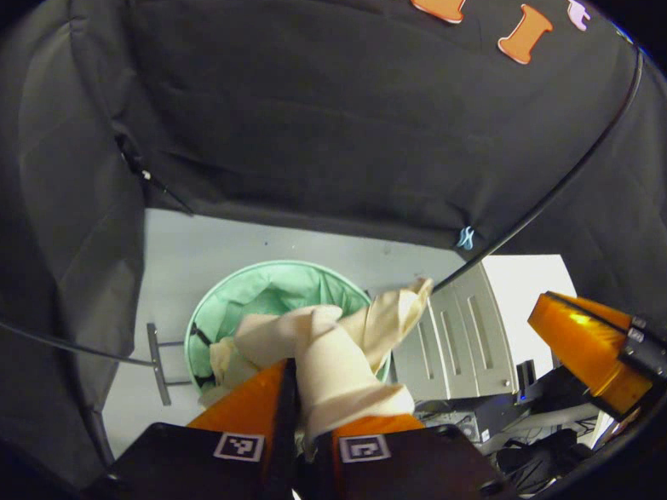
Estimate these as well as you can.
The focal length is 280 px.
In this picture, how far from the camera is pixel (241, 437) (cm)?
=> About 6.3 centimeters from the camera.
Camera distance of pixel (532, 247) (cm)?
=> Depth: 97.4 centimeters.
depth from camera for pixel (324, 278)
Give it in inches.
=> 21.7 inches or so.
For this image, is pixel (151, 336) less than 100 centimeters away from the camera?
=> Yes.
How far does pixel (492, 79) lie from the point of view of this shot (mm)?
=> I'd estimate 501 millimeters.
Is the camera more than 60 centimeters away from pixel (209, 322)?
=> No.
